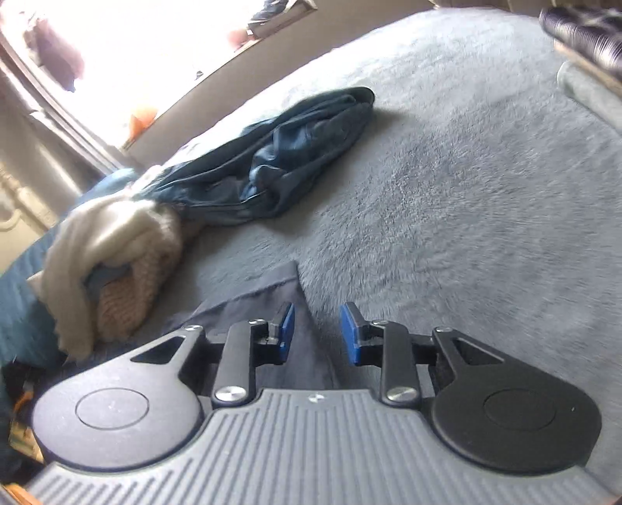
Roughly how far is point column 565, row 269 from point column 98, row 131 in the actual scene?
It comes to 80.5 in.
From where this photo was taken, how far away is point column 98, row 131?
Its depth is about 51.4 in.
Find the distance between point column 516, row 89 and the camera.
About 11.3 in from the camera.
How far into the scene is point column 565, row 269, counting from the camera?
Roughly 6.1 in.
